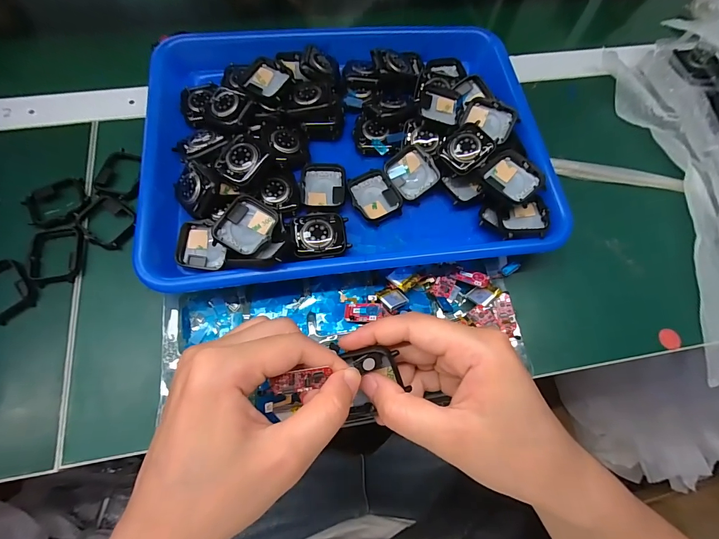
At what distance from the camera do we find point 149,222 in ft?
0.845

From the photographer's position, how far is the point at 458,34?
35.1cm

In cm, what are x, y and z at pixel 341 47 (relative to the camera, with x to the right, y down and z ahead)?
(-1.8, -21.5, 33.9)

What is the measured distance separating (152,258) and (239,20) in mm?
1103

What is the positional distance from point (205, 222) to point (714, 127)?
0.451 meters

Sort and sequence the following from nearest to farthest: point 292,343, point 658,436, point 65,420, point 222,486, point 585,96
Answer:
point 222,486 → point 292,343 → point 65,420 → point 585,96 → point 658,436

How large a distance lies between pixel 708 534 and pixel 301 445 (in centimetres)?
73.7

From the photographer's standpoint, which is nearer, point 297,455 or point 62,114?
point 297,455

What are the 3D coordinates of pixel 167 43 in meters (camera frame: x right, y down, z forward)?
(-0.169, -0.199, 0.309)

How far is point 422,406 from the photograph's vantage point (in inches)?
6.83

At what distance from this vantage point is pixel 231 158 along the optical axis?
0.270 meters

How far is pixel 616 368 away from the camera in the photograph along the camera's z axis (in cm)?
58.5

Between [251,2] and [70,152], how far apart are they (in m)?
0.929

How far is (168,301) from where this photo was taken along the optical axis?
26.3cm

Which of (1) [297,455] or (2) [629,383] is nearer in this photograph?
(1) [297,455]

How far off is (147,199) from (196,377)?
17.7cm

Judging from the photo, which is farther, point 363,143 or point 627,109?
point 627,109

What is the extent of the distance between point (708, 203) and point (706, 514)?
54.0 cm

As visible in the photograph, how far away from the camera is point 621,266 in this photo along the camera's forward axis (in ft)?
1.002

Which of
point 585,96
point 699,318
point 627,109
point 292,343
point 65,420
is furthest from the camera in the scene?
point 585,96

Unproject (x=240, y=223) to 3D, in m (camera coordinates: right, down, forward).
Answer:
(-0.089, -0.034, 0.262)

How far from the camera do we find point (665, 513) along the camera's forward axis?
1.877ft

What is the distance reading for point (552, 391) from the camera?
65.7cm
